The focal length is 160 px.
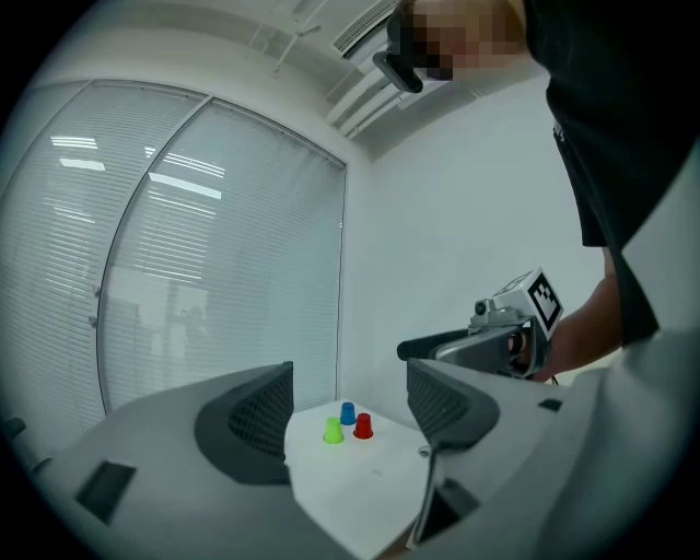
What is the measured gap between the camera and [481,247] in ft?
2.070

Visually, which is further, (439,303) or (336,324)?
(336,324)

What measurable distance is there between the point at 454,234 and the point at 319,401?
110.4 centimetres

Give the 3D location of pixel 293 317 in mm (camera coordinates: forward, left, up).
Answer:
(738, 266, -177)

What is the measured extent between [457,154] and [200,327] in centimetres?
156.6

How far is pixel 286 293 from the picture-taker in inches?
28.75

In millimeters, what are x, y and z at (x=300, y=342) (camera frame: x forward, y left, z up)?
(739, 240, -300)

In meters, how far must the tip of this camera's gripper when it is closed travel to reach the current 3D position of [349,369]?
0.849

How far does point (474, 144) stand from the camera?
27.20 inches

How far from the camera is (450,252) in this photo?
2.401 feet

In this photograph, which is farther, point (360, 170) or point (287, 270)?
point (360, 170)

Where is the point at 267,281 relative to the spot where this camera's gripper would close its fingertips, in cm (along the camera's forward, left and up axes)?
(56.9, 37.3, 4.6)

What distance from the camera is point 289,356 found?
69.3cm

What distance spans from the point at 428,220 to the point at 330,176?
2.275ft

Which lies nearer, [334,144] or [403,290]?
[403,290]

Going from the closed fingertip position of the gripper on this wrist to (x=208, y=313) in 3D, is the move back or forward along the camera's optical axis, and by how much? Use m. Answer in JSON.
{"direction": "forward", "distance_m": 0.392}

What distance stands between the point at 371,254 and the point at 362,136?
4.019 feet

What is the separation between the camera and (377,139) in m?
1.329

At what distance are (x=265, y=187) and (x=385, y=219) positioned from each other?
753mm

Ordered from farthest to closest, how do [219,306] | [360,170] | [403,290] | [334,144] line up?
[360,170], [334,144], [403,290], [219,306]

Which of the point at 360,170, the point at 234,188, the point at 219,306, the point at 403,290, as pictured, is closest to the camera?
the point at 219,306

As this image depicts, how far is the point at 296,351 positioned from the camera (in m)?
0.721

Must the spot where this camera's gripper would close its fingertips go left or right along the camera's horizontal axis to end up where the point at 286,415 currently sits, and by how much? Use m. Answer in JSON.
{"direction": "left", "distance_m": 0.043}

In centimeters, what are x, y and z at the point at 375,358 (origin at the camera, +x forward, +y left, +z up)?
(88.5, -14.3, -44.7)

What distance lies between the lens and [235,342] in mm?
554

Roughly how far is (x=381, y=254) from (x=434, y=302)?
0.448 meters

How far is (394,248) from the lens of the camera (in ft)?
3.170
